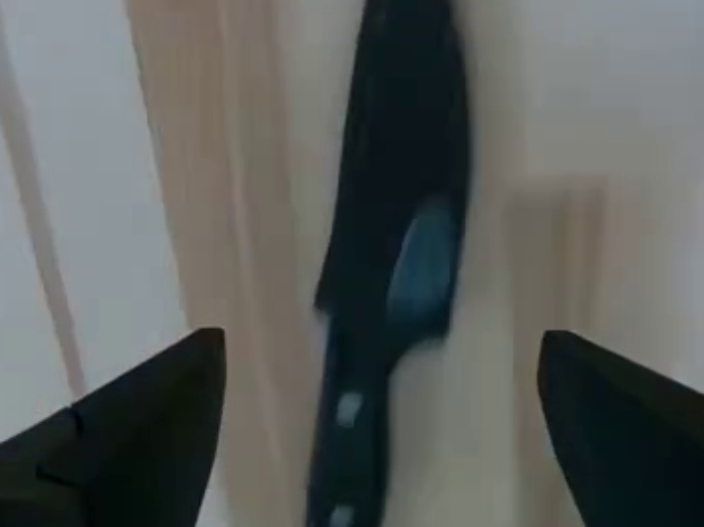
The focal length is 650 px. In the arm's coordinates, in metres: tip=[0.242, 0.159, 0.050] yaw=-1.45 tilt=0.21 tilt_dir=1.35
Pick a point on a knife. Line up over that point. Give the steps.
Knife: pixel (386, 285)
Where the gripper would land: (406, 275)
Error right in the picture ≈ -0.004 m
Error up in the picture ≈ -0.002 m
Picture right, in the arm's axes = (cos(yaw), sin(yaw)) = (cos(-1.45), sin(-1.45)) = (0.121, -0.993)
Picture up, in the arm's axes = (-sin(yaw), cos(yaw)) = (0.993, 0.121)
Move = error right × picture right + error up × picture up = -0.004 × (0.121, -0.993) + (-0.002) × (0.993, 0.121) = (-0.002, 0.004) m
New position = tip + move = (0.242, 0.159) + (-0.002, 0.004) = (0.240, 0.163) m
Length of the move = √((-0.002)² + 0.004²) = 0.004 m
Lined up already (within 0.02 m)? 0.004 < 0.02, so yes
